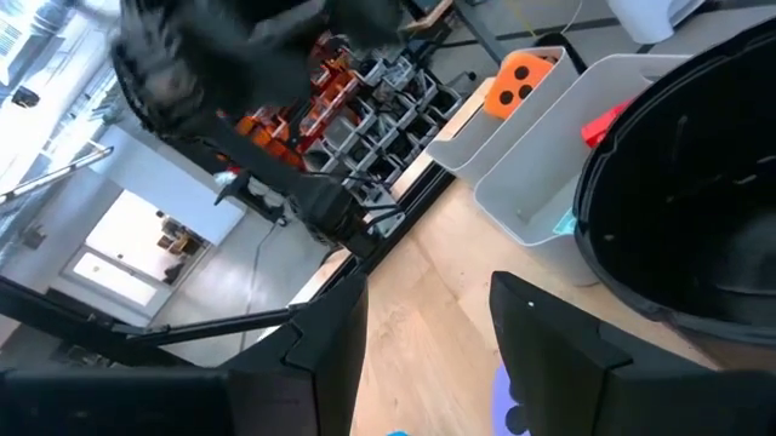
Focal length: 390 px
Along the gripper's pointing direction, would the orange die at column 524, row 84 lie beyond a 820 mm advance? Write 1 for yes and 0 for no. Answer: 0
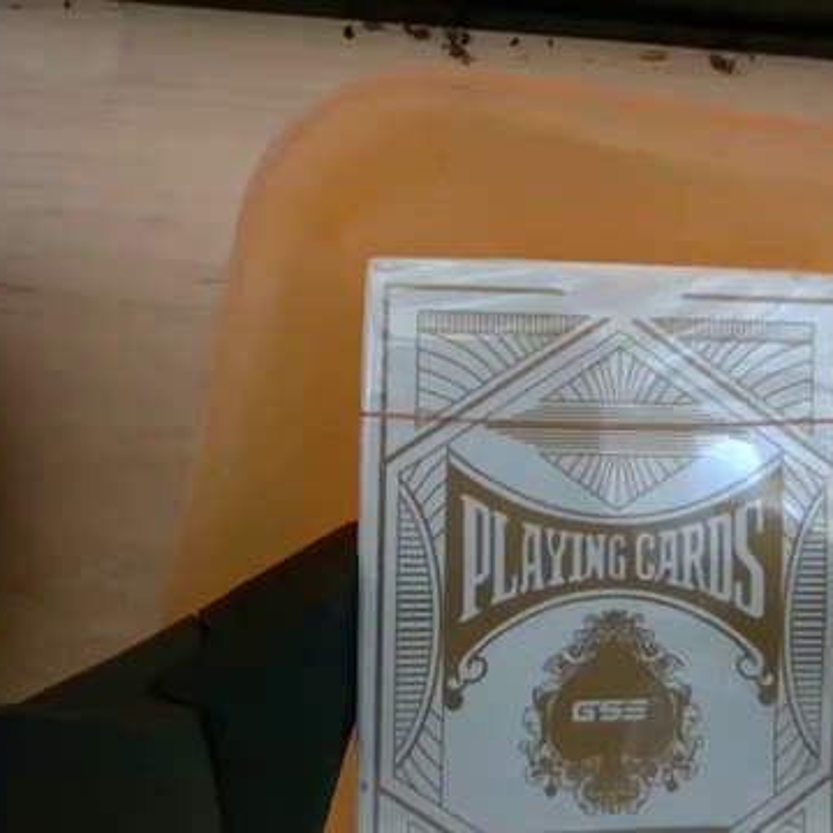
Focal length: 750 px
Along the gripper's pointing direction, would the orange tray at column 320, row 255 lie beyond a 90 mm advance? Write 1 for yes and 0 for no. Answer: 0
